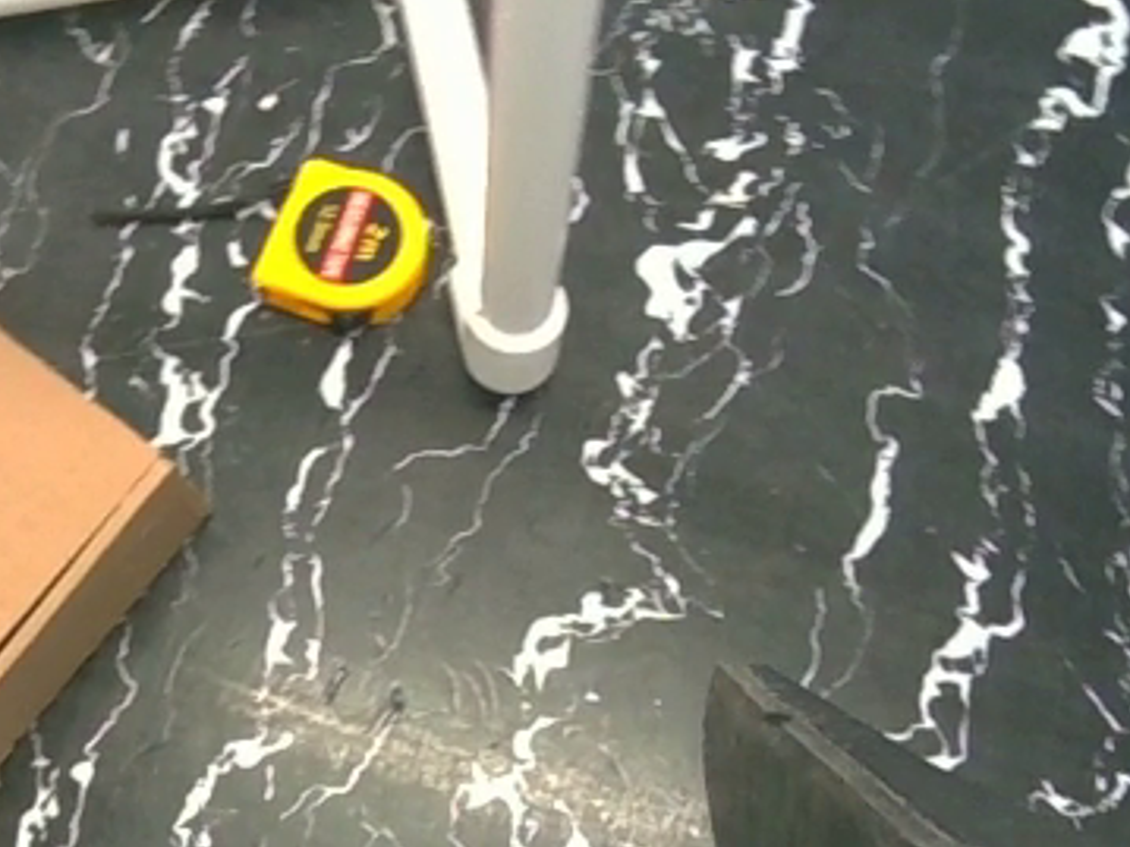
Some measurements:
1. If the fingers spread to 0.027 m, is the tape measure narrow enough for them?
No.
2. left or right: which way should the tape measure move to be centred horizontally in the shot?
Right.
